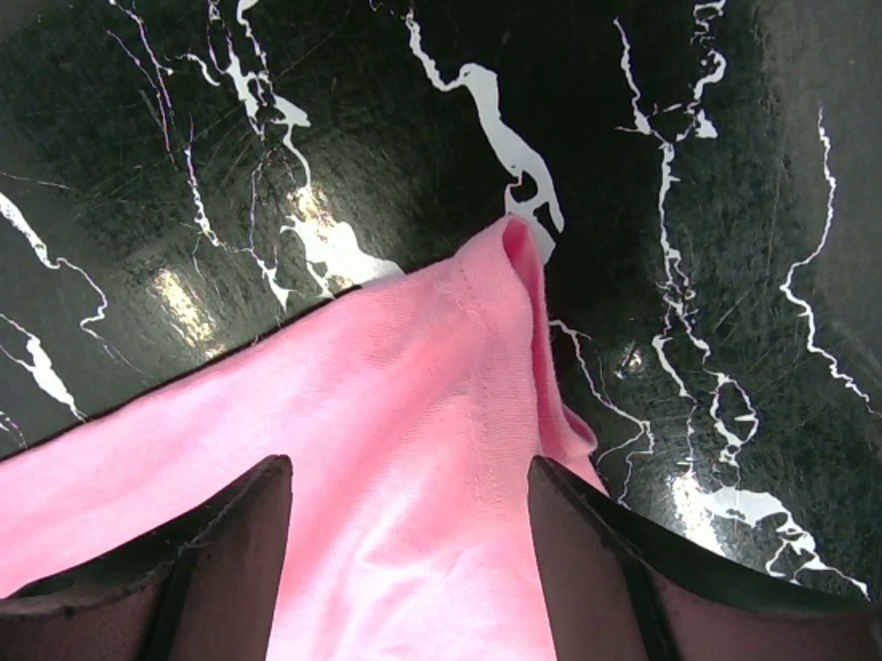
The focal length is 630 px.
Input: How much further along its pointing direction must the tool tip go to reach the level of the pink cloth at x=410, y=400 (centimeters)? Answer in JSON.
Output: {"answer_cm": 4.0}
